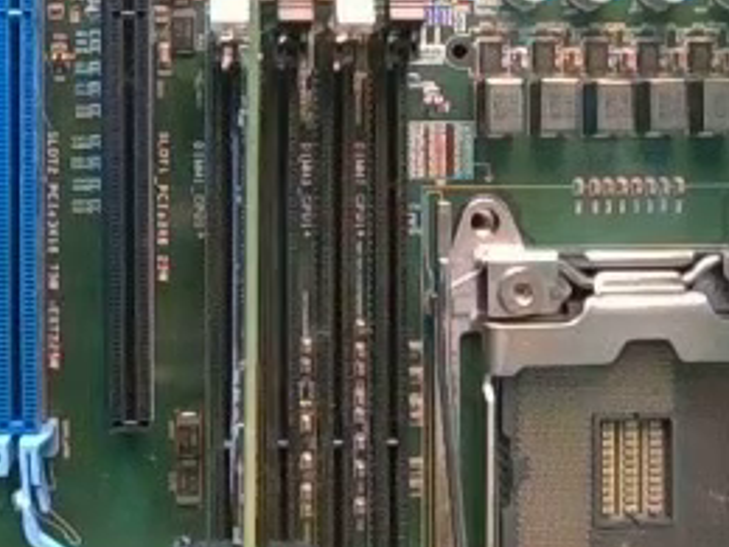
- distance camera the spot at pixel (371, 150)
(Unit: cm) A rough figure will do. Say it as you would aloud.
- twenty-one centimetres
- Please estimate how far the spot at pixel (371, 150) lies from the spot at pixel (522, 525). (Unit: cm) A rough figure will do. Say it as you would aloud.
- eight centimetres
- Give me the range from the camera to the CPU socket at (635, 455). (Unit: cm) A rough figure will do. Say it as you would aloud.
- twenty-three centimetres
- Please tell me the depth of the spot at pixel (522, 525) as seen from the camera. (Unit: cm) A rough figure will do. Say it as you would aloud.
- twenty-two centimetres
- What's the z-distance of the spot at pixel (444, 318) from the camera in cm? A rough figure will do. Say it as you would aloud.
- twenty-one centimetres
